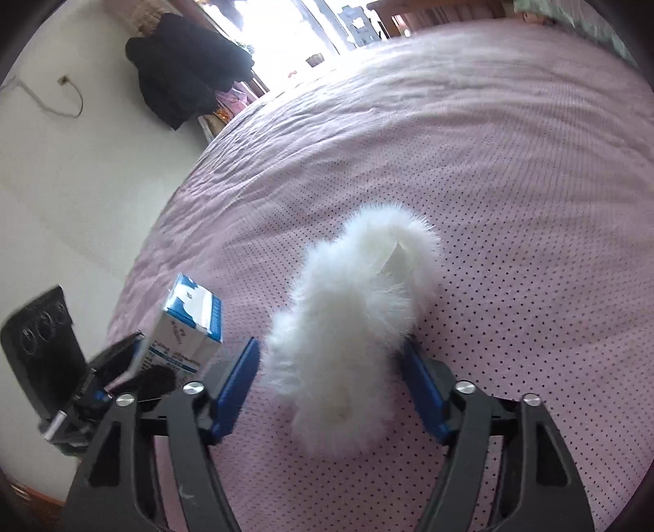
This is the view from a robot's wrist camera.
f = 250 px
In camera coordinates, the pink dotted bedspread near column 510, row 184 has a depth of thirteen centimetres.
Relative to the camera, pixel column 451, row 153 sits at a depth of seventeen centimetres.
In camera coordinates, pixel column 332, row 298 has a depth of nine centimetres.
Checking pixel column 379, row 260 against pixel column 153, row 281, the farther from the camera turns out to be pixel column 153, row 281.
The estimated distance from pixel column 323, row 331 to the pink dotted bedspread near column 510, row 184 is sixteen centimetres.
